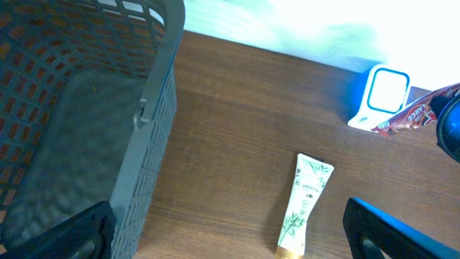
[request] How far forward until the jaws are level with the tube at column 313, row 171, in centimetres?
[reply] Roughly 32.7 centimetres
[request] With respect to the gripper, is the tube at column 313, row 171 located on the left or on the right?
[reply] Right
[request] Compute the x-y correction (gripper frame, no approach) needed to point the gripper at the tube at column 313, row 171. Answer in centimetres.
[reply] Right 17.1 centimetres, down 21.7 centimetres
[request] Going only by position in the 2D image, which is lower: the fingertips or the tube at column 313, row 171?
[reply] The fingertips
